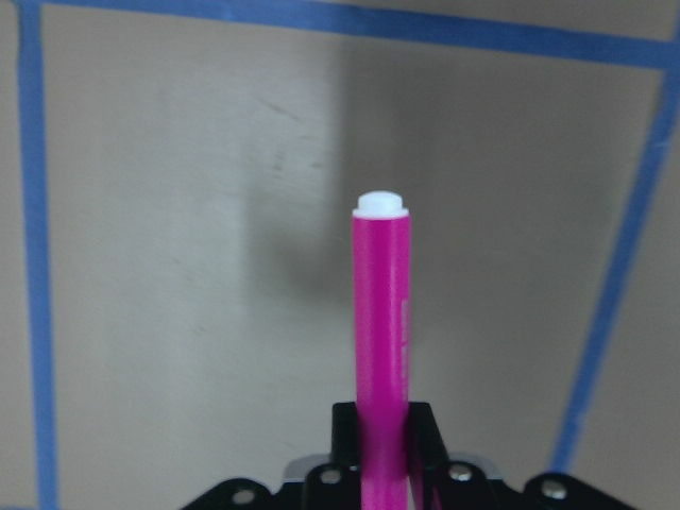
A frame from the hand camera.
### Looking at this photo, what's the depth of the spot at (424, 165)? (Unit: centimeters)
21.2

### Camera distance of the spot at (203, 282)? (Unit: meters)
0.227

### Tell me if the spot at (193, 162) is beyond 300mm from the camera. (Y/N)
N

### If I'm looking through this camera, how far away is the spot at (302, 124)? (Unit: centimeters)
20.8

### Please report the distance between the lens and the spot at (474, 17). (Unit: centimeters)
19.5

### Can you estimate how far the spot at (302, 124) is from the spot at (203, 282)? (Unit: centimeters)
8.4

